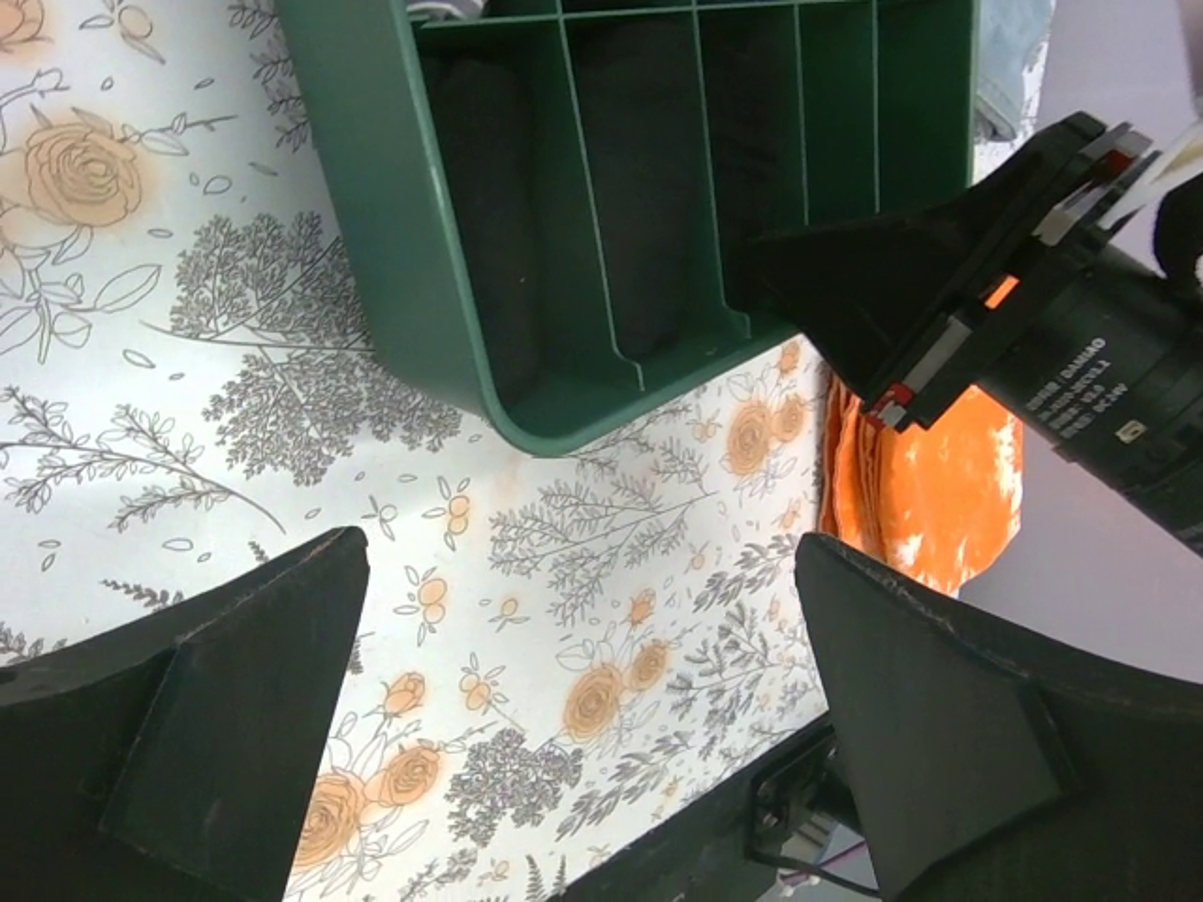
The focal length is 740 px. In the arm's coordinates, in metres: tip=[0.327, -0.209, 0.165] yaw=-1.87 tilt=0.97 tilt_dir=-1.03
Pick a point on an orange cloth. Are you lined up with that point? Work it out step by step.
Orange cloth: pixel (925, 502)
Going straight down, the gripper lands at: (290, 445)
Offset right in the image ~ 0.391 m
Offset up in the image ~ -0.084 m
Image right, in the arm's axes = (cos(yaw), sin(yaw)) = (cos(-1.87), sin(-1.87)) = (-0.295, -0.956)
Image up, in the arm's axes = (-sin(yaw), cos(yaw)) = (0.956, -0.295)
Move = offset right * image right + offset up * image up = 0.391 * (-0.295, -0.956) + (-0.084) * (0.956, -0.295) = (-0.196, -0.349) m
New position = tip + move = (0.327, -0.209) + (-0.196, -0.349) = (0.131, -0.558) m
Length of the move = sqrt((-0.196)**2 + (-0.349)**2) = 0.400 m
Lined up (within 0.02 m)? 0.400 >= 0.02, so no
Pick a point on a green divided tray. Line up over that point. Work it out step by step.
Green divided tray: pixel (874, 85)
Going straight down, the gripper lands at: (290, 445)
Offset right in the image ~ 0.238 m
Offset up in the image ~ 0.141 m
Image right, in the arm's axes = (cos(yaw), sin(yaw)) = (cos(-1.87), sin(-1.87)) = (-0.295, -0.956)
Image up, in the arm's axes = (-sin(yaw), cos(yaw)) = (0.956, -0.295)
Move = offset right * image right + offset up * image up = 0.238 * (-0.295, -0.956) + 0.141 * (0.956, -0.295) = (0.065, -0.269) m
New position = tip + move = (0.327, -0.209) + (0.065, -0.269) = (0.392, -0.478) m
Length of the move = sqrt(0.065**2 + (-0.269)**2) = 0.277 m
Lined up before the move (within 0.02 m)? 0.277 >= 0.02, so no
